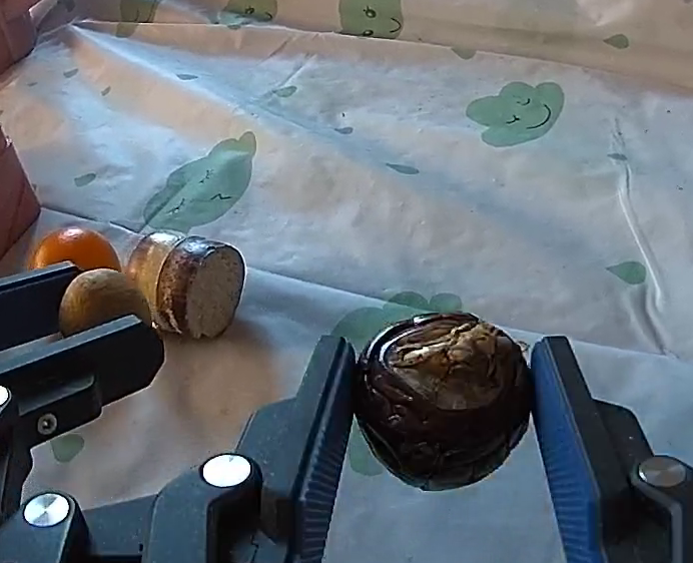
Question: Give me the range from the camera to point (494, 488). Use centimeters.
Answer: 15.0

Question: Given point (110, 185) and point (68, 476), return the one farther from the camera.
Answer: point (110, 185)

Question: Point (320, 119) is how far from the camera? Use centimeters.
Answer: 29.1

Question: What's the z-distance of point (141, 528) from the camera? Use centimeters.
Answer: 7.9

Question: How far into the scene is point (94, 141), counting from the camera? Use centimeters.
Answer: 31.3

Question: distance from camera to point (143, 252)? Use centimeters.
Answer: 19.4

Question: For the log: distance between point (110, 185) and point (143, 252)? Use centimeters.
Answer: 10.4

